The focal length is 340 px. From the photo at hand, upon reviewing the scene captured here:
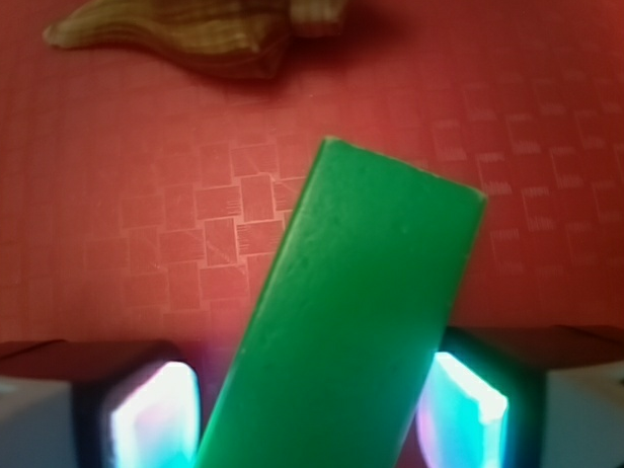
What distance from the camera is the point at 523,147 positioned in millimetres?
71

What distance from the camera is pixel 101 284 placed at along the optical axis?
0.066 m

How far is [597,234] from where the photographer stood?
0.067 metres

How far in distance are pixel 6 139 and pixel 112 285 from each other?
0.048 meters

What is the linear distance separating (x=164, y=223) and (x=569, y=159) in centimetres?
8.7

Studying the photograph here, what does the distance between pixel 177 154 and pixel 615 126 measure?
0.322 ft

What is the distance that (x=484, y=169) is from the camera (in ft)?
0.229

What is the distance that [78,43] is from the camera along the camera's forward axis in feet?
0.241

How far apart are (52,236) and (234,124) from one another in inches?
1.87

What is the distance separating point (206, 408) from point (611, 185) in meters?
0.097

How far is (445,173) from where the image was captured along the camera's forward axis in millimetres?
70

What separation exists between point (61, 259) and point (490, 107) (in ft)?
0.323

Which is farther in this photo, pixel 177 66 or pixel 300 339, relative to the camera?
pixel 177 66

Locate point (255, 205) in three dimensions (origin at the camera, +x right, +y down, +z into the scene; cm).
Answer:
(-1.2, -0.6, 6.9)

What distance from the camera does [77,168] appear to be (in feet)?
0.231

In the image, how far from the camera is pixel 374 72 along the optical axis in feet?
0.242

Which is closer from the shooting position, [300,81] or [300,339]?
[300,339]

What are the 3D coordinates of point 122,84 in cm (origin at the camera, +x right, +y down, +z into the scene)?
(-4.4, -3.5, 7.4)

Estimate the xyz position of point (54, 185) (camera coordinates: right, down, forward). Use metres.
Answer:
(-0.058, -0.011, 0.070)

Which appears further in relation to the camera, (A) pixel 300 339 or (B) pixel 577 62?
(B) pixel 577 62

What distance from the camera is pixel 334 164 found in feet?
0.171
